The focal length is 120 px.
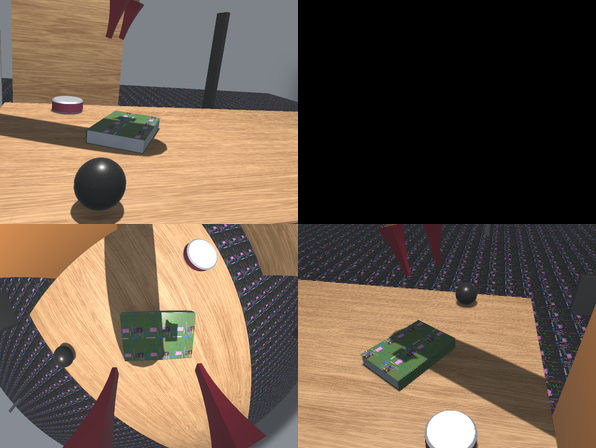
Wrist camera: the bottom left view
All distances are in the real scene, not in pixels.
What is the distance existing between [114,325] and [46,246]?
44.4cm

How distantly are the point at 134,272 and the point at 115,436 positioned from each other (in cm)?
238.6

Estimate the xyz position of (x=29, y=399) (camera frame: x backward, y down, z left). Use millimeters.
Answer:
(-1350, 1244, 2338)

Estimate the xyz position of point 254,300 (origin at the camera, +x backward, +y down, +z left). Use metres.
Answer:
(-0.911, -0.371, -1.098)

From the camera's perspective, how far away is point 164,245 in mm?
252

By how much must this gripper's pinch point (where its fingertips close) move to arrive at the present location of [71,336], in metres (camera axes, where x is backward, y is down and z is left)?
(-0.210, -0.031, 0.243)

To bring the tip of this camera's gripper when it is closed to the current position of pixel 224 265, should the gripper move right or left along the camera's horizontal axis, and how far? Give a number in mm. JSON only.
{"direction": "right", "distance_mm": 208}

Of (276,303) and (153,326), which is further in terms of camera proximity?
(276,303)

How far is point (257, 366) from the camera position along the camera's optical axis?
3.954 ft

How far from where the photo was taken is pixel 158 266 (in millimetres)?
272

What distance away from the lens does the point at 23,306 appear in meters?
0.834

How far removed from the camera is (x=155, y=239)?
245mm

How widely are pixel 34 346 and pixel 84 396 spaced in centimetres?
86.0

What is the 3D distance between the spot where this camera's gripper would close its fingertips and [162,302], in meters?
0.224

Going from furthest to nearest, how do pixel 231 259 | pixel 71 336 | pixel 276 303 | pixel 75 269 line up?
pixel 276 303 > pixel 231 259 > pixel 71 336 > pixel 75 269

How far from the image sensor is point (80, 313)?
302 mm

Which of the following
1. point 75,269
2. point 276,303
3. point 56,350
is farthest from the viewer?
point 276,303

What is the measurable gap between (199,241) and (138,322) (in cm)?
25.3

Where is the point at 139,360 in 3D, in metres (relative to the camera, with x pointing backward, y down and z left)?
(-0.321, 0.063, 0.024)

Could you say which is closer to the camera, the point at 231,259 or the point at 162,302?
the point at 162,302

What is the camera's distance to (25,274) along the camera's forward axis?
29.0cm

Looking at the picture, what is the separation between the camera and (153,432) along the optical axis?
509mm

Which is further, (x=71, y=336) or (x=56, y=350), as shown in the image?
(x=71, y=336)

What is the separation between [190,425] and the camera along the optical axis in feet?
1.655

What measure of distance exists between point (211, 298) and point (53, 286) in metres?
0.461

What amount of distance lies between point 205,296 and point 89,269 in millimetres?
320
